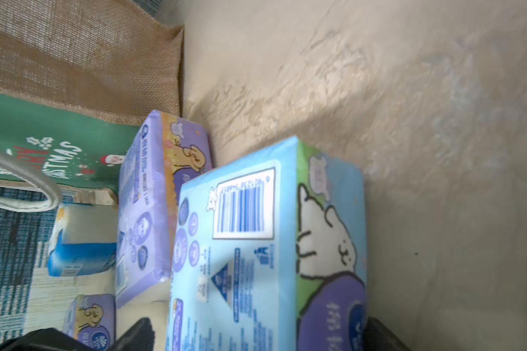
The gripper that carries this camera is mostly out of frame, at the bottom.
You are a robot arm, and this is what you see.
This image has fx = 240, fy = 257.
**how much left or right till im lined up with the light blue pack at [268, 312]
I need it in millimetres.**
right by 3 millimetres

